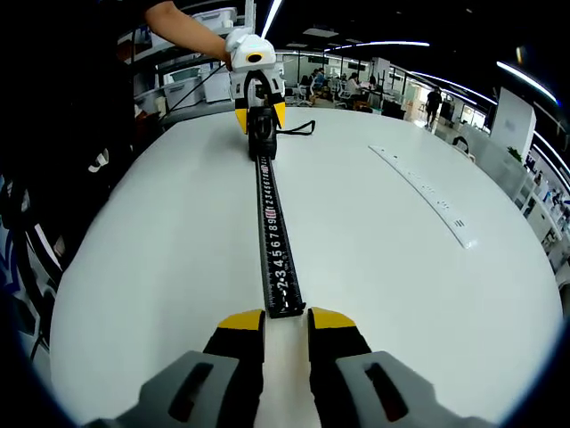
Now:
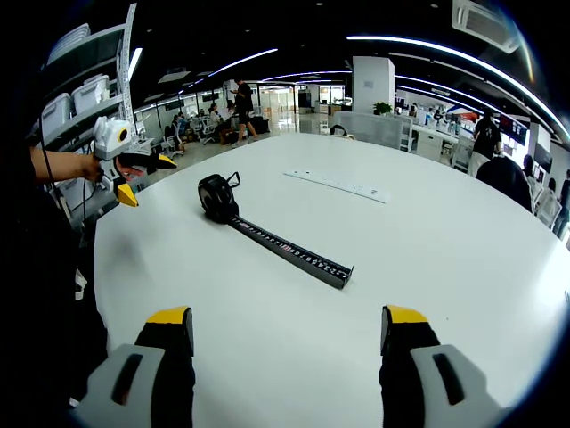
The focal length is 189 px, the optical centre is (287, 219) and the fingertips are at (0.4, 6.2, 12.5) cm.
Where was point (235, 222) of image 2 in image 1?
[260, 162]
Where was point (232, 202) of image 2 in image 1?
[270, 141]
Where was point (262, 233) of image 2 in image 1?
[269, 184]
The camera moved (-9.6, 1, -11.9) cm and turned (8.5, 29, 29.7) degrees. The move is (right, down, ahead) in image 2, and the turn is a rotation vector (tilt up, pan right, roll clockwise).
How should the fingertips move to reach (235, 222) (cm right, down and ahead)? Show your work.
Match in image 1: (260, 162)
Lens distortion: small
Without the rotation = (260, 162) rotated by (-8.5, -29, -29.7) degrees = (125, 234)
Parallax in x = 125 - 235 = -110 px
Pixels from centre = 125 - 287 = -162 px
Depth = (focal length * move right - pixels from centre * move ahead) / parallax = (189 * (-9.6) - (-162) * (-11.9)) / (-110) = (-1814.4 - 1927.8) / (-110) = -3742.2 / (-110) = 34.0 cm
Right of the camera ~ -9.7 cm
Down from the camera ~ 0.5 cm
Offset = (right, down, depth) - fingertips = (-9.7, 0.5, 34.0) - (0.4, 6.2, 12.5) = (-10.1, -5.7, 21.5) cm
Would closing now pinch that exact spot? no
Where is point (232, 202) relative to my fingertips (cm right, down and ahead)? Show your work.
Match in image 1: (270, 141)
Lens distortion: small
Without the rotation = (270, 141) rotated by (-8.5, -29, -29.7) degrees = (127, 206)
Parallax in x = 127 - 232 = -105 px
Pixels from centre = 127 - 287 = -160 px
Depth = (focal length * move right - pixels from centre * move ahead) / parallax = (189 * (-9.6) - (-160) * (-11.9)) / (-105) = (-1814.4 - 1904) / (-105) = -3718.4 / (-105) = 35.4 cm
Right of the camera ~ -10.8 cm
Down from the camera ~ -3.3 cm
Offset = (right, down, depth) - fingertips = (-10.8, -3.3, 35.4) - (0.4, 6.2, 12.5) = (-11.2, -9.5, 22.9) cm
Would closing now pinch that exact spot? no
